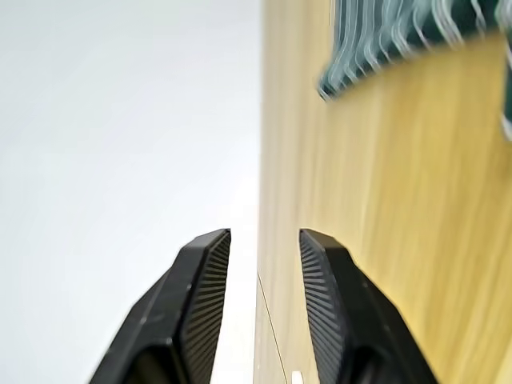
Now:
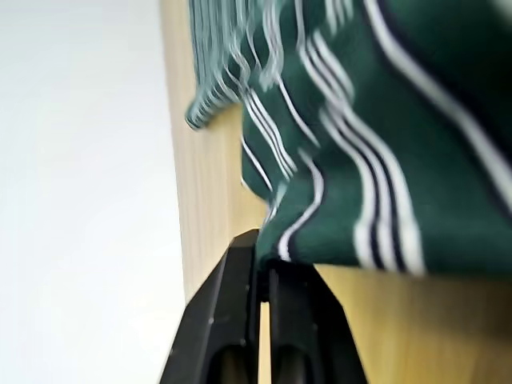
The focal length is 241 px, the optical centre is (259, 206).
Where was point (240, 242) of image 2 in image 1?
on the gripper
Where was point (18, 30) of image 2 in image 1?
out of view
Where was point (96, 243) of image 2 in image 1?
[210, 200]
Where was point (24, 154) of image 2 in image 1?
[163, 115]
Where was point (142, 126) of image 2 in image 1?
[259, 92]
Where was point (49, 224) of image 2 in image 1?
[177, 178]
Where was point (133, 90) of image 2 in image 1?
[255, 54]
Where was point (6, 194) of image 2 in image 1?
[148, 149]
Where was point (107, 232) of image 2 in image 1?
[220, 191]
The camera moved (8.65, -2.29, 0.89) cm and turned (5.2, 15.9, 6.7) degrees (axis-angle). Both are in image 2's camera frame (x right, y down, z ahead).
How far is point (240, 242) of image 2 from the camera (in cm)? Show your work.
Same point in image 1: it moves with the camera, so can't triangulate
Depth: about 8.0 cm
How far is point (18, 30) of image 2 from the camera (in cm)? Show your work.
Same point in image 1: out of view, so can't triangulate
Depth: about 46.9 cm
